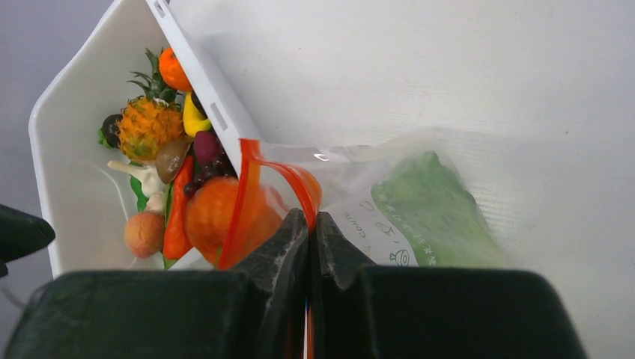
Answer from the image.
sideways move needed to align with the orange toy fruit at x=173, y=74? 20.8 centimeters left
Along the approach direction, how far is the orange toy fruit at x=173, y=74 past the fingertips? about 34.0 centimeters
